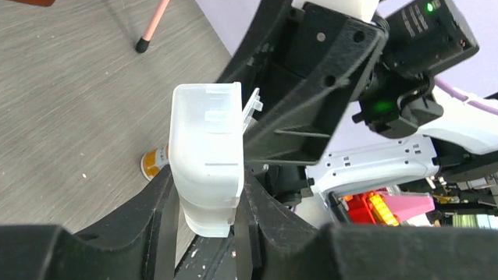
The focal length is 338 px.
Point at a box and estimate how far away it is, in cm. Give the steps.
Position in the image: (207, 144)
Opposite edges: (168, 154), (242, 161)
Span in the image = sqrt((242 - 168)^2 + (161 - 154)^2) = 74 px
Real span ≈ 2.3 cm
Depth = focal length * real span / span in the image = 338 * 2.3 / 74 = 10.5 cm
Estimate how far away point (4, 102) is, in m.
0.402
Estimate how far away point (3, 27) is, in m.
0.432
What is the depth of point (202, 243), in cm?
55.0
